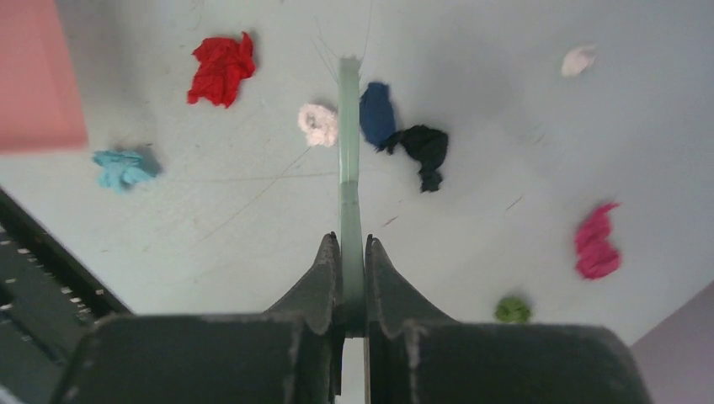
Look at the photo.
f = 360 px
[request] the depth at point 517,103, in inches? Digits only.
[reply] 14.9
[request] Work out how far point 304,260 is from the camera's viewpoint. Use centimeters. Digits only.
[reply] 38.4
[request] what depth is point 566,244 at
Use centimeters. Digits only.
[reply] 41.1
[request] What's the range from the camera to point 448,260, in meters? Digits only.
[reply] 0.400
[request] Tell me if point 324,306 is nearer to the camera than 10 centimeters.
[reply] yes
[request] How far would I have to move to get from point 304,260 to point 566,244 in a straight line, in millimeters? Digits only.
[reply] 295
